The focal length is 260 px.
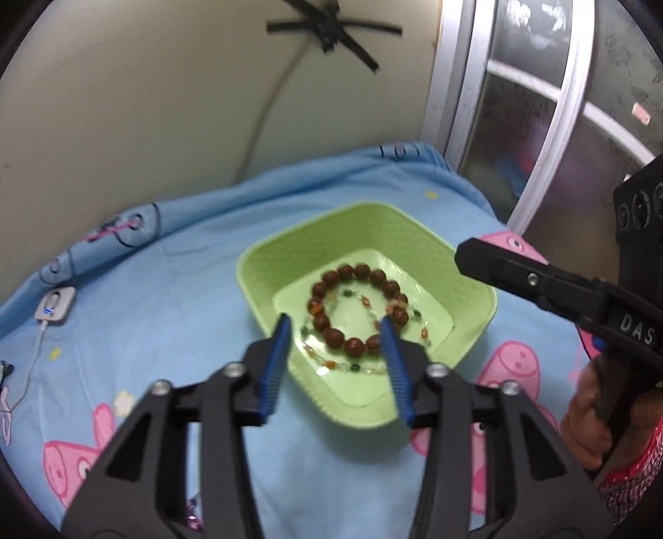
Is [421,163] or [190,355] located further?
[421,163]

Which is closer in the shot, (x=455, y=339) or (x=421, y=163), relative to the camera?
(x=455, y=339)

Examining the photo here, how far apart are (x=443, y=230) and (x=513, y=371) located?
204 mm

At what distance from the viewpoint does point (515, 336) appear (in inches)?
8.40

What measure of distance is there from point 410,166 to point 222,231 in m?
0.31

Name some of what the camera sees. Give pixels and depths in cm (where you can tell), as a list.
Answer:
- brown bead bracelet [352,272]
- blue cartoon-print sheet [165,324]: 20.7 cm
- cable [56,307]
- wall [165,103]: 20.2 cm
- glass sliding door [538,103]
- green tray [265,265]: 22.1 cm

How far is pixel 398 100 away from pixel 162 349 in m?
0.51

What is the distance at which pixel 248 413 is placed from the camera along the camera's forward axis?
62 millimetres

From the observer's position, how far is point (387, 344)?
0.341 feet

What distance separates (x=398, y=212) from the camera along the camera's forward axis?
0.839 ft

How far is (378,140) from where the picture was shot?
0.43 metres

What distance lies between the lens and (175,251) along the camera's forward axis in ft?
0.86

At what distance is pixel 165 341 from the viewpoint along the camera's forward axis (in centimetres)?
19.4

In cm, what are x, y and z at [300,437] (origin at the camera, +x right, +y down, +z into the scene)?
(-2.5, 12.8, 15.4)

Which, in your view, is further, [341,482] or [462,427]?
[341,482]

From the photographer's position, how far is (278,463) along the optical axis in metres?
0.14

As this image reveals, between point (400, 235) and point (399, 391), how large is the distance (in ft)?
0.66

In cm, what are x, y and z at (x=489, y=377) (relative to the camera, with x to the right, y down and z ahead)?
(14.2, 10.5, 18.6)
